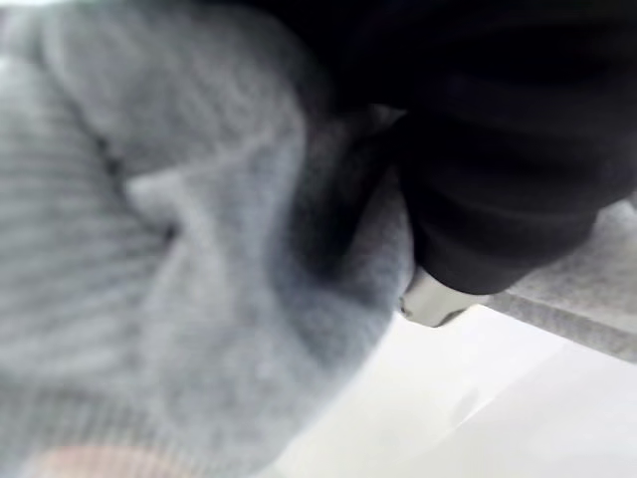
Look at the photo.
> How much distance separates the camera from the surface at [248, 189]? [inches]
I'd say 2.4 in.
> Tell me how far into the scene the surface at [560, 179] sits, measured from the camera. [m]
The surface at [560, 179] sits about 0.057 m away.
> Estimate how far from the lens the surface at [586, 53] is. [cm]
Its depth is about 4.4 cm.
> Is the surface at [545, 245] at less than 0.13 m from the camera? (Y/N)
Y
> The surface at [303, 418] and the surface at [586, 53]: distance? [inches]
I get 3.1 in.
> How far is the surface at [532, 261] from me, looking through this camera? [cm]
It's roughly 7.2 cm from the lens.
